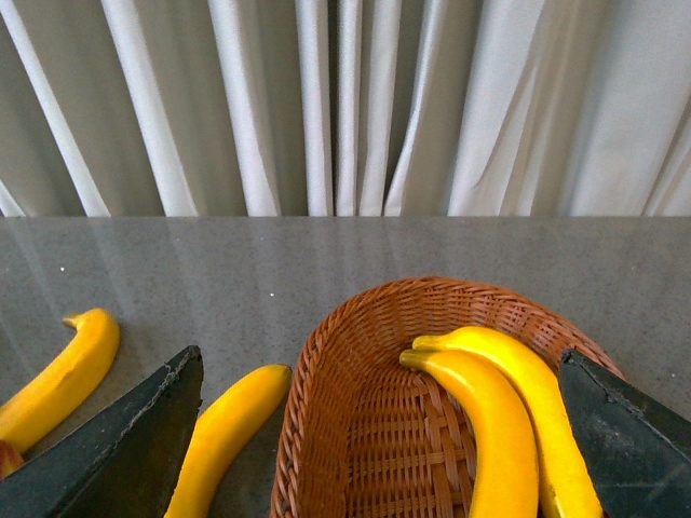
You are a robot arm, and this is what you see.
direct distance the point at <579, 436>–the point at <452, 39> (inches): 21.5
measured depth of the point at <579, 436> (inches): 3.6
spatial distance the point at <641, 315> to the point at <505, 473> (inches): 12.4
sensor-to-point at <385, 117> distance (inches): 22.5
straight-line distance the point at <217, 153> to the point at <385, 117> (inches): 10.6
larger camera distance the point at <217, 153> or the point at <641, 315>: point at <217, 153>
